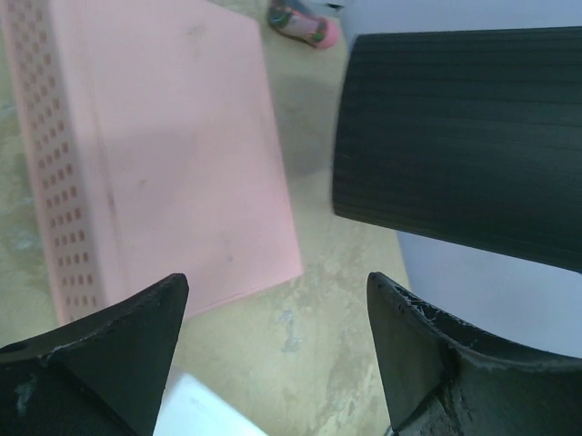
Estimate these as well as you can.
tool tip to the pink basket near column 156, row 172 ... 15.1 centimeters.
